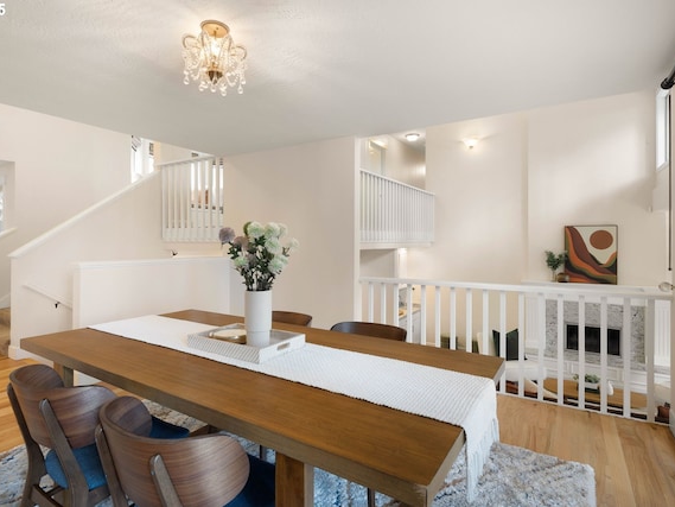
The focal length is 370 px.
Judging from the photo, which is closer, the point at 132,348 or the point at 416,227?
the point at 132,348

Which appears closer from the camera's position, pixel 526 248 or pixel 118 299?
pixel 118 299

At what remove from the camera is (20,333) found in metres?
3.78

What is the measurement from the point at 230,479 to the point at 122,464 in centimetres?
28

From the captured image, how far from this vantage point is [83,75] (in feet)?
7.45

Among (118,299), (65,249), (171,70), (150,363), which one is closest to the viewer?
(150,363)

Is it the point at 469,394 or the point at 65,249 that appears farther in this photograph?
the point at 65,249

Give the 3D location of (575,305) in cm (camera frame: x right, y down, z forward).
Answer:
(377, 83, 587)

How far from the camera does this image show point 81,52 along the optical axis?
6.56 feet

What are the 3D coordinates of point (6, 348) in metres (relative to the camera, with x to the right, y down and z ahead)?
(-3.55, 1.02, 3.86)

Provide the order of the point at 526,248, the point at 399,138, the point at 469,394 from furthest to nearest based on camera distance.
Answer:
the point at 399,138, the point at 526,248, the point at 469,394

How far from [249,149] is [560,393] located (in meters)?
3.65

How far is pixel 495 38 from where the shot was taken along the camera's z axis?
73.8 inches

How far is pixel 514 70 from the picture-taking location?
2.22m

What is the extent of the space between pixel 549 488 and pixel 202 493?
67.8 inches

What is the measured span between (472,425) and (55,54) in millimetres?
2709

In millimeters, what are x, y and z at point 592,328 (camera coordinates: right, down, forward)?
(4001, 1174, 5825)

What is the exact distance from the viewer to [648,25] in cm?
177

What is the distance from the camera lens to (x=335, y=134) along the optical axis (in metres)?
3.49

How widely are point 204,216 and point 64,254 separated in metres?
1.59

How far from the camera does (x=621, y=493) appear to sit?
1.79 meters

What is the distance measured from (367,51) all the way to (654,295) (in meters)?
2.42

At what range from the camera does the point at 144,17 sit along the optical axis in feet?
5.54
